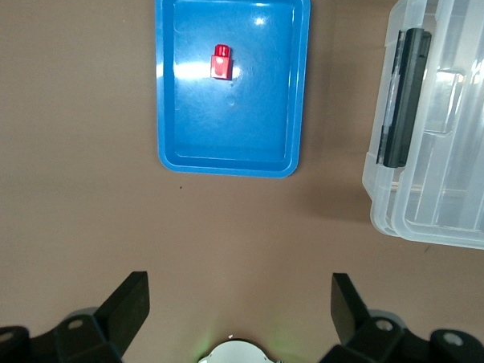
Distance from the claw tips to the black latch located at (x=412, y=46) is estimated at 37.8cm.
